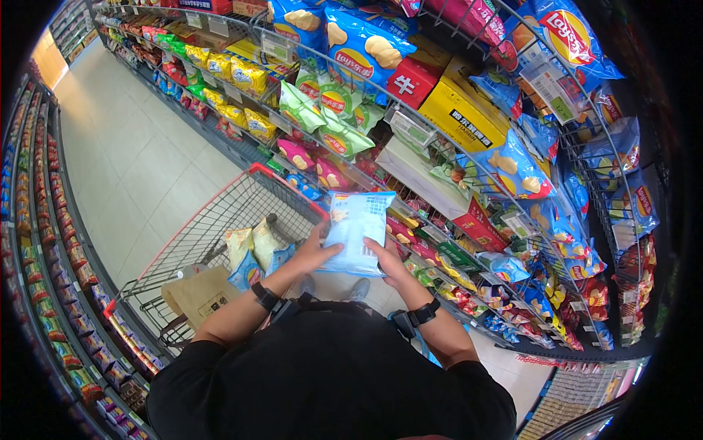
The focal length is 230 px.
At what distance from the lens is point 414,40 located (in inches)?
18.77

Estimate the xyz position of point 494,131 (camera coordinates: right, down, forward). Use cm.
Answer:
(33.7, -16.2, 39.1)

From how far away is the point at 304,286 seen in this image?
4.147 feet

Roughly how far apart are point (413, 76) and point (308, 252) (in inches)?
17.49

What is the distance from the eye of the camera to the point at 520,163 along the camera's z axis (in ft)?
0.990

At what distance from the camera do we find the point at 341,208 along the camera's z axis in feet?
1.709

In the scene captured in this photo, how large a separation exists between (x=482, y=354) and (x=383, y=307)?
39.06 inches

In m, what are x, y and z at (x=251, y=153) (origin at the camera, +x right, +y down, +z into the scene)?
(-0.549, -0.316, 1.280)

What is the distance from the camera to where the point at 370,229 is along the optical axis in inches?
19.21

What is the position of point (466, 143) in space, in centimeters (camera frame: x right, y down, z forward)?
(29.9, -14.7, 46.2)

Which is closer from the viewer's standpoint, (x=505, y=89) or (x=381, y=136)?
(x=505, y=89)

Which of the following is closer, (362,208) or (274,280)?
(274,280)

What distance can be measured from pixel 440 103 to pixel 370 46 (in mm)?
216

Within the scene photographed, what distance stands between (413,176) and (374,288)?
89.2cm

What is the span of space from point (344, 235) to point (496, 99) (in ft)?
1.614

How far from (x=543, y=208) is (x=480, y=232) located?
0.429m

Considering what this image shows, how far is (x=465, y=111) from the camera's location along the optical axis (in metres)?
0.402

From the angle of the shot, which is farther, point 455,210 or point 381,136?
point 381,136

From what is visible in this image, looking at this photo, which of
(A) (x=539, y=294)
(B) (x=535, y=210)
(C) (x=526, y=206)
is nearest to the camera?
(B) (x=535, y=210)

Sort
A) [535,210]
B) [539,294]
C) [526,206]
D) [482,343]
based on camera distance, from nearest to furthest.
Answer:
[535,210] < [526,206] < [539,294] < [482,343]

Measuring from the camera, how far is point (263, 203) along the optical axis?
38.61 inches

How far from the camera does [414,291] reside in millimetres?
428

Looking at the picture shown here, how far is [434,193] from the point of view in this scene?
0.716 metres
